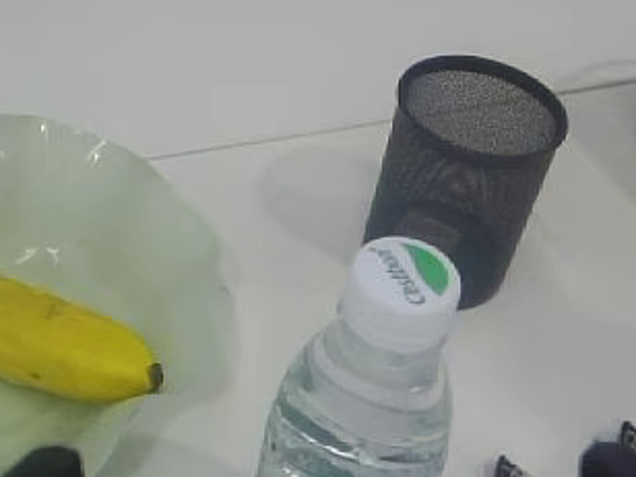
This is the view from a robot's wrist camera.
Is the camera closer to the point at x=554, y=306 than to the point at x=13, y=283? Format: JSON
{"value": false}
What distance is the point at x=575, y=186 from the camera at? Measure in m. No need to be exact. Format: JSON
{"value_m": 0.62}
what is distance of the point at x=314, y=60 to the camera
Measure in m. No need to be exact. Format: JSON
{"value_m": 0.68}
